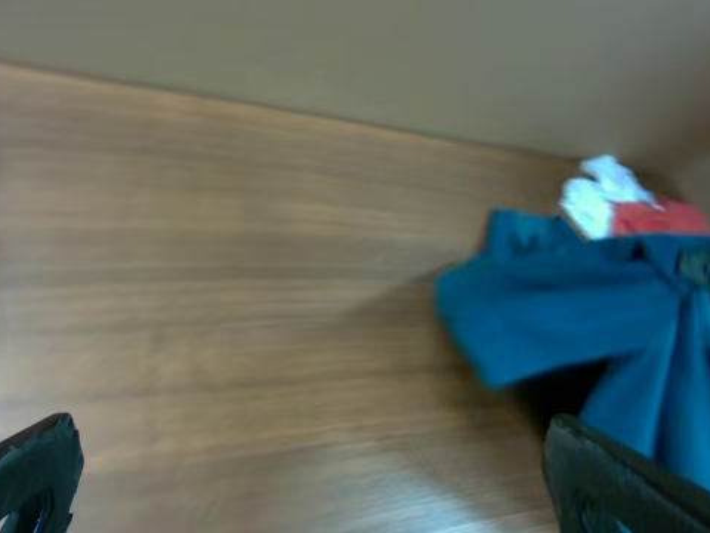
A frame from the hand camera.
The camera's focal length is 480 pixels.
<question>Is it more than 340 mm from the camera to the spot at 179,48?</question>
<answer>yep</answer>
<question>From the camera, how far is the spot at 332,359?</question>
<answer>434 mm</answer>
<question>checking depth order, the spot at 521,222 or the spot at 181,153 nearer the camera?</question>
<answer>the spot at 181,153</answer>
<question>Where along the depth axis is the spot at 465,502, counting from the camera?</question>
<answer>421 mm</answer>
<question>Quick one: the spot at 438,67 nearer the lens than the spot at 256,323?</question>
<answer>nope</answer>
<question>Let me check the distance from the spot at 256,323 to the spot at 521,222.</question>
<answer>400 mm</answer>
